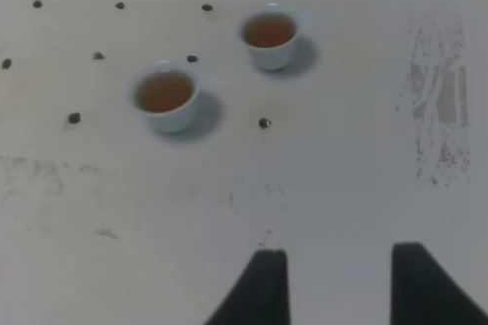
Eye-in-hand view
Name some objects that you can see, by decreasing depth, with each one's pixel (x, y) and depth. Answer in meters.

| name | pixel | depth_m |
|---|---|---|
| small white cup | [269, 59] | 0.495 |
| small white cup | [180, 119] | 0.457 |

